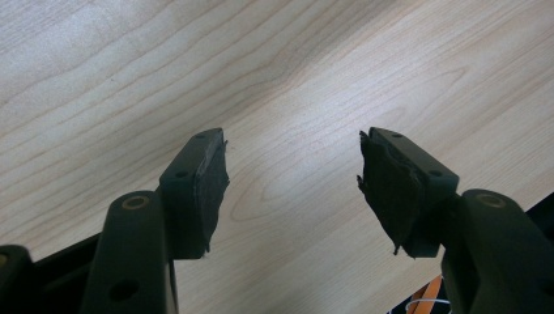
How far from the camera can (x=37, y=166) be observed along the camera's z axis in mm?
143

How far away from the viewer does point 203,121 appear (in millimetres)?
155

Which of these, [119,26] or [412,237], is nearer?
[412,237]

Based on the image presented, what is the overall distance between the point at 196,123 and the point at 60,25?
0.076 m

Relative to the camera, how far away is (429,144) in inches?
7.36

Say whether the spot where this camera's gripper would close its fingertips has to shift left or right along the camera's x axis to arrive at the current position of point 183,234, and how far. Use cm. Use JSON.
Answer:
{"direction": "left", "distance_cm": 3.1}

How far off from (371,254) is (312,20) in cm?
15.5

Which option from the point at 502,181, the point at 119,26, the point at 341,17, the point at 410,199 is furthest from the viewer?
the point at 502,181

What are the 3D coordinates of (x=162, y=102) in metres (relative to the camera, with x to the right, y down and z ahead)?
(-0.060, -0.029, 0.149)

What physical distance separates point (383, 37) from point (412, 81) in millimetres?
33

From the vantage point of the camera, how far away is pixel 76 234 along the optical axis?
0.503 ft

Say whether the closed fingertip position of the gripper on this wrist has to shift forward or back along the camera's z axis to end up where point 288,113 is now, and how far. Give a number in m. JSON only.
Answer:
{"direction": "forward", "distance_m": 0.056}

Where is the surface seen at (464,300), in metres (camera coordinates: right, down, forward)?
(0.044, 0.033, 0.066)

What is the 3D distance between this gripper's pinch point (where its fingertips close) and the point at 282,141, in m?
0.059

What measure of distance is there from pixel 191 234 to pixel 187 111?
0.291 feet

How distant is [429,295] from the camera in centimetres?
21.9

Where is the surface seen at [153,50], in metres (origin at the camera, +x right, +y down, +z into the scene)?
(-0.063, -0.054, 0.143)

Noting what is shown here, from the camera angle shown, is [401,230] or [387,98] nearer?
[401,230]

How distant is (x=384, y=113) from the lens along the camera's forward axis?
0.576 feet

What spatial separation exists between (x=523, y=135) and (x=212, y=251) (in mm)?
229

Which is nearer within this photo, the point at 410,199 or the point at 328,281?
the point at 410,199

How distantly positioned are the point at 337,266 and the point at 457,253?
0.426 feet

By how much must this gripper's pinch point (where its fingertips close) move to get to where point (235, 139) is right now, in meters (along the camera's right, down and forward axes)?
(-0.028, -0.005, 0.053)

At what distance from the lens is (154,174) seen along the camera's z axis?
0.155 metres

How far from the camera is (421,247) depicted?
8.3cm

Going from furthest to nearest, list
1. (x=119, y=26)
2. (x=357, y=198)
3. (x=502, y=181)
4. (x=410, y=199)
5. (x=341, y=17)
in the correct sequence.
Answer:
(x=502, y=181)
(x=357, y=198)
(x=341, y=17)
(x=119, y=26)
(x=410, y=199)

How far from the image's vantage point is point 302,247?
0.183 meters
